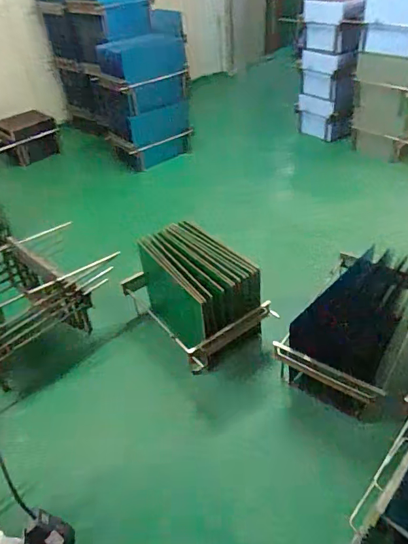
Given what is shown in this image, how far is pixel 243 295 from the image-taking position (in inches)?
71.28

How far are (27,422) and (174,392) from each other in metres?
0.605

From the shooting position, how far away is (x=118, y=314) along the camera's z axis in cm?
200.5

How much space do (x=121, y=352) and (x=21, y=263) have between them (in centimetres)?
61.6

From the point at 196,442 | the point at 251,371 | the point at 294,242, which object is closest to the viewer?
the point at 196,442

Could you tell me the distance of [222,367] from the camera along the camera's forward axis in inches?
74.09

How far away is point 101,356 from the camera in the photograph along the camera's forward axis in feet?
6.263

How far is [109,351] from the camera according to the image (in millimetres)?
1920

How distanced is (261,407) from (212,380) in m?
0.238

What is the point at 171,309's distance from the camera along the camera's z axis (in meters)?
1.944

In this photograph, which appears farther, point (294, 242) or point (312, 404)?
point (294, 242)

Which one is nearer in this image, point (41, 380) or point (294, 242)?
point (41, 380)

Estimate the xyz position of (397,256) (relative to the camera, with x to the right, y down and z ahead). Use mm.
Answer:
(840, -67, 1826)

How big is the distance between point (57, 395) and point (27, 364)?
21.1 centimetres

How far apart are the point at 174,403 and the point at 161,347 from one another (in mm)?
259

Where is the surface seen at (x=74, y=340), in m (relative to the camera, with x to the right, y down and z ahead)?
(-0.599, 0.318, 1.937)

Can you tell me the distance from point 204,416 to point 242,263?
658 mm

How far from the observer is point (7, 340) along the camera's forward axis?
1.676 m

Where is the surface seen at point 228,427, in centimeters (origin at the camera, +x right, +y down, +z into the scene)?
(9.9, 63.2, 170.3)

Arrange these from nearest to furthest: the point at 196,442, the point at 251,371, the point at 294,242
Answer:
the point at 196,442, the point at 251,371, the point at 294,242

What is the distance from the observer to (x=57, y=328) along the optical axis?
1.904 meters

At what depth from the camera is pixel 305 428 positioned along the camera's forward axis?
1.643 m

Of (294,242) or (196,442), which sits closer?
(196,442)
